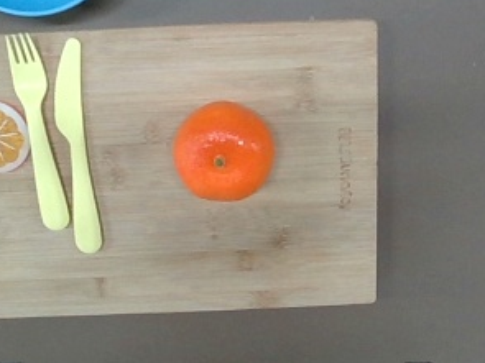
Which is closest to the camera between the orange near (x=224, y=142) and the cutting board?
Answer:
the orange
How wide should I open the fingers to get around the orange near (x=224, y=142)?
Answer:
7.3 centimeters
